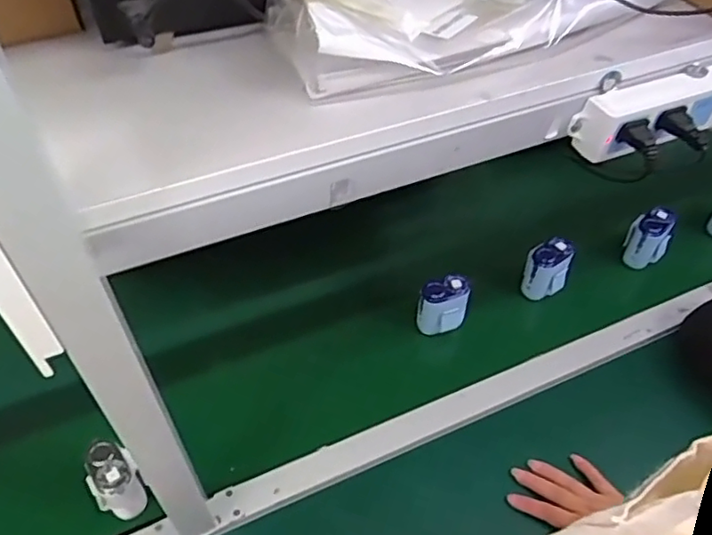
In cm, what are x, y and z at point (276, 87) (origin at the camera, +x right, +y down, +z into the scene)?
(-6.2, -13.9, 47.8)

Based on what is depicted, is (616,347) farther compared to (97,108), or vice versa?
(616,347)

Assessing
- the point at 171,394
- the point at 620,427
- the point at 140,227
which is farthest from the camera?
the point at 171,394

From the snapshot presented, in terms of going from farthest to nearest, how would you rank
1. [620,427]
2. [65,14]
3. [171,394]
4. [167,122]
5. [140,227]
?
[171,394] → [620,427] → [65,14] → [167,122] → [140,227]

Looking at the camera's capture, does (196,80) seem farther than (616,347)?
No

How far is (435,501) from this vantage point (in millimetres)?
729

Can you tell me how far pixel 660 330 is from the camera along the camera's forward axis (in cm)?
89.5

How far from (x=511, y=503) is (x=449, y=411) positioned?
0.131 meters

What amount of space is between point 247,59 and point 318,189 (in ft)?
0.450

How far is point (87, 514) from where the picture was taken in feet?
2.309

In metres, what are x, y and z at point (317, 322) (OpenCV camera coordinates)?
(-0.058, 0.082, 0.927)

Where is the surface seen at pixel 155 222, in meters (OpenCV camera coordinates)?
(-0.136, -0.030, 0.418)

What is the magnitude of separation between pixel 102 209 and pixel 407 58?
0.244 meters

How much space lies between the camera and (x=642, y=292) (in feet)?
3.359

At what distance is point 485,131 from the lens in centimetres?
49.3

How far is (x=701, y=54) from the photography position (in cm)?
54.1

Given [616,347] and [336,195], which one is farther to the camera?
[616,347]

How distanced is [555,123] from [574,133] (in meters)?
0.024

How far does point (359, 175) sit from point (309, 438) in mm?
557

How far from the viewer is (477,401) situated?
2.626 feet

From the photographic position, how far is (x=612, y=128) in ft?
1.657

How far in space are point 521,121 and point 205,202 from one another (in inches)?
10.28

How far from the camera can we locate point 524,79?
491mm
